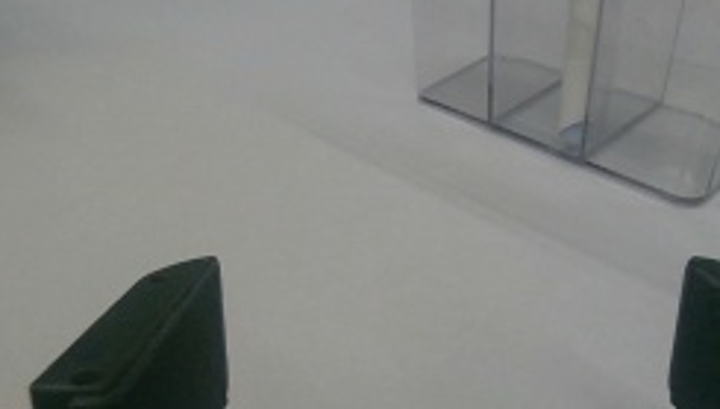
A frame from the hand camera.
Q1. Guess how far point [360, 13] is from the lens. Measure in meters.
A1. That's 0.375 m.

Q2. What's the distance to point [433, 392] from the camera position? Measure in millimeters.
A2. Depth: 151 mm.

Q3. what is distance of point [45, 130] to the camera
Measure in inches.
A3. That's 11.1 in.

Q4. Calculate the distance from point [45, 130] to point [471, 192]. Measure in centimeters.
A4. 18.7 cm or so.

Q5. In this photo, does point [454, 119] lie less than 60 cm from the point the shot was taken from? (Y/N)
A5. Y

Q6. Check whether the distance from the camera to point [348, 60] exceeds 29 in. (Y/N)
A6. N

